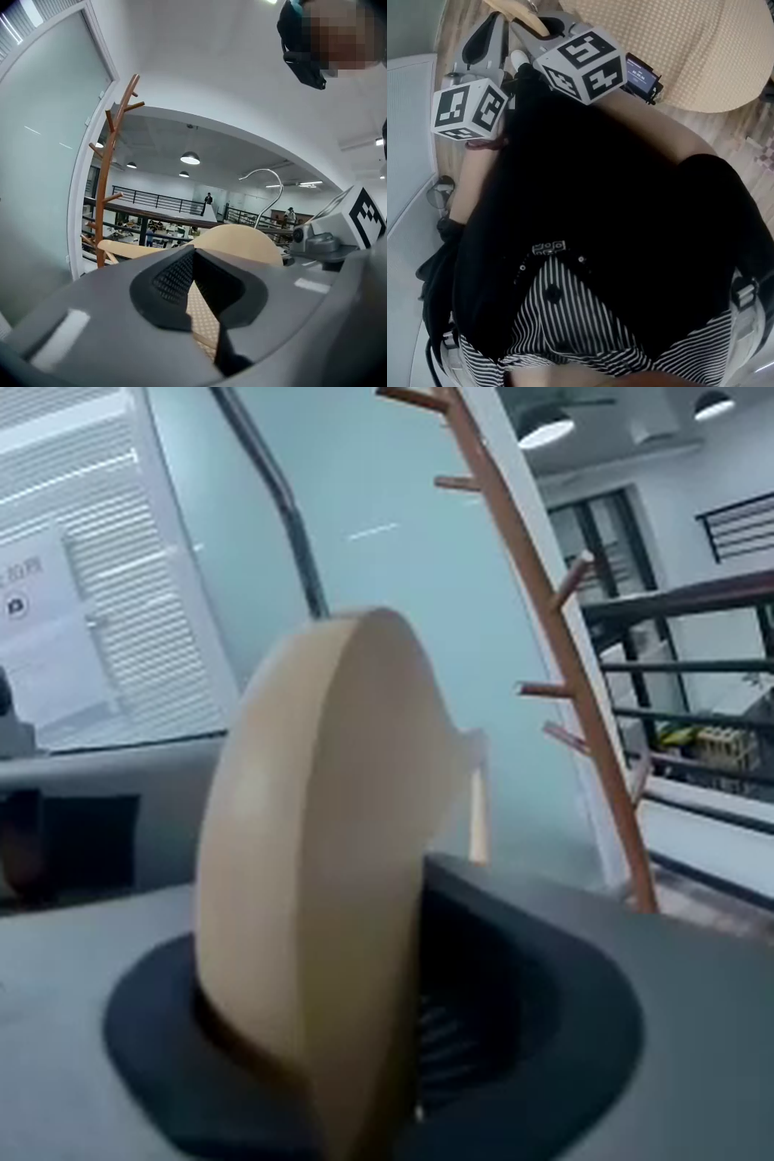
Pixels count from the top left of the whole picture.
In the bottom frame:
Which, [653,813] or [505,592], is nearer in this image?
[505,592]

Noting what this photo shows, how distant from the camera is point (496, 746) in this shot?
1.43 m

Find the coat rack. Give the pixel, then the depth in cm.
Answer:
(530,568), 50.0 cm

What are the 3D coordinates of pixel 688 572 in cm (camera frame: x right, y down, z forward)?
(512.1, -304.9, 592.8)

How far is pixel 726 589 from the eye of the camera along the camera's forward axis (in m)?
1.02

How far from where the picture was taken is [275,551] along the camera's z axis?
3.515 feet

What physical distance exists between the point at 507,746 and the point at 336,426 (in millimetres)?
1164

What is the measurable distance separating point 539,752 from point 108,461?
5.293 ft

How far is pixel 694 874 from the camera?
1.47m

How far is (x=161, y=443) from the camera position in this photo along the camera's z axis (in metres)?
0.89

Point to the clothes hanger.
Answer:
(316, 848)

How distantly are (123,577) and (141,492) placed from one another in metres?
0.24

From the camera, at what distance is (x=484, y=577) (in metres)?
1.27

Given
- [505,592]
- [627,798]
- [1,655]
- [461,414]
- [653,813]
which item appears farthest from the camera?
[653,813]

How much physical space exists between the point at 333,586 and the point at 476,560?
47.5cm

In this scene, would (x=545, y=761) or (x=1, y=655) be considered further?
(x=545, y=761)

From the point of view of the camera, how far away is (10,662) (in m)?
0.91

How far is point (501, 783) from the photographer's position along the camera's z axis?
1.48 meters

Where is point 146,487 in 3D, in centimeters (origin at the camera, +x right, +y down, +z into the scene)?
(-65.4, -71.3, 90.1)
